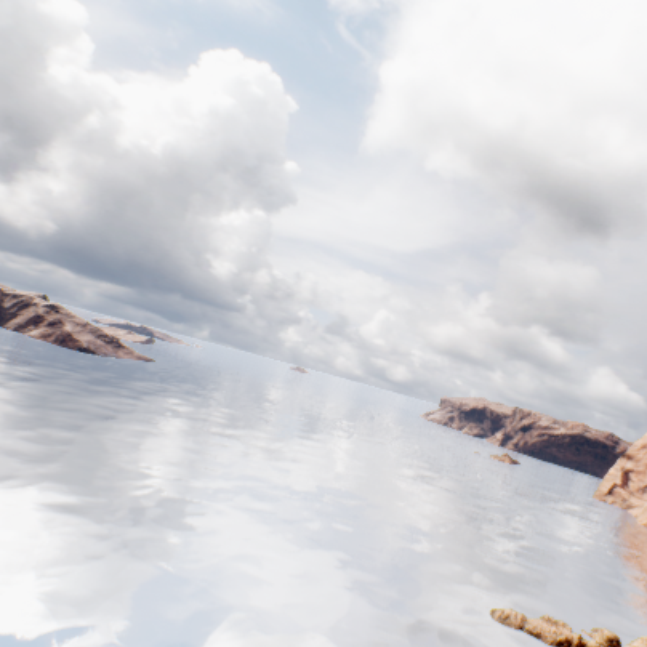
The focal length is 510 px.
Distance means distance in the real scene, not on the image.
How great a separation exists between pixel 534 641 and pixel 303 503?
951 inches

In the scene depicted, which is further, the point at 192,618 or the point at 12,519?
the point at 12,519

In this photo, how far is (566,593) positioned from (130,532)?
1395 inches

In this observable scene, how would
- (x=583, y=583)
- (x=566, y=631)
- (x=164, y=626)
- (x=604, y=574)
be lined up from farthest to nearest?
1. (x=604, y=574)
2. (x=583, y=583)
3. (x=566, y=631)
4. (x=164, y=626)

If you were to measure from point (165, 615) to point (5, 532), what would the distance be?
1154 centimetres

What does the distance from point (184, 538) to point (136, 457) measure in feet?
62.5

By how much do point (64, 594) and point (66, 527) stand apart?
807 cm

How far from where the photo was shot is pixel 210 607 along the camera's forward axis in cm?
2835

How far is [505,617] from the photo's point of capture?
34.5 metres

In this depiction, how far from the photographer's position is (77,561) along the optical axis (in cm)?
3034

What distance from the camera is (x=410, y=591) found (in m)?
36.0

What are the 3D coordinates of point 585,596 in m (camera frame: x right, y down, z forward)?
(23.14, 23.95, 43.13)

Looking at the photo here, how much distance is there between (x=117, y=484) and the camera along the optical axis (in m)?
44.2

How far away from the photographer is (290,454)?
73555 mm

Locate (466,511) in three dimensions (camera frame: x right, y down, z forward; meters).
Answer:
(18.79, 24.13, 64.53)

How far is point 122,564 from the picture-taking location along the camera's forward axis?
3104 cm

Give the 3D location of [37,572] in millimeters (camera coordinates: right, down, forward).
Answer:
(-13887, 12443, 28311)

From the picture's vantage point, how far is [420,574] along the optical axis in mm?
39686

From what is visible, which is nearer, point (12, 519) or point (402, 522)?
point (12, 519)

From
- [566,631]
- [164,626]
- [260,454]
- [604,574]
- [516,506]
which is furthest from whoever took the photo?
[516,506]

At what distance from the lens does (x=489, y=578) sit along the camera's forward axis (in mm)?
41991

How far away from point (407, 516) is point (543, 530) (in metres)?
22.0

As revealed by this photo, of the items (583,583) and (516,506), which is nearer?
(583,583)
